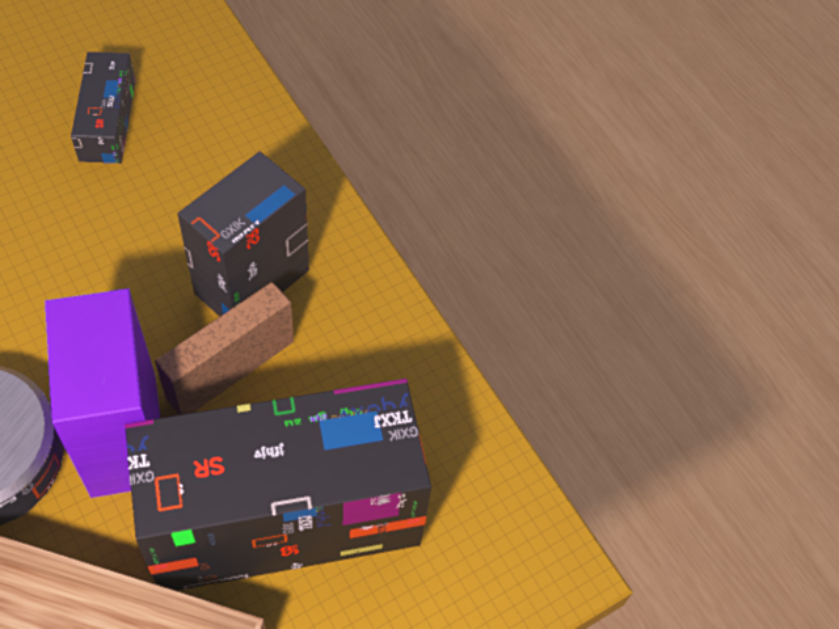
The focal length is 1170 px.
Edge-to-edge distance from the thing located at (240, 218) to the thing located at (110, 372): 52 mm
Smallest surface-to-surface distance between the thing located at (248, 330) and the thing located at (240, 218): 10 mm
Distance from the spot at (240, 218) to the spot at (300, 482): 156 mm
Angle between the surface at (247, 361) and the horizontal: 90°
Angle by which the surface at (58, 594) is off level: 0°
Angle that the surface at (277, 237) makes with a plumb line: 0°
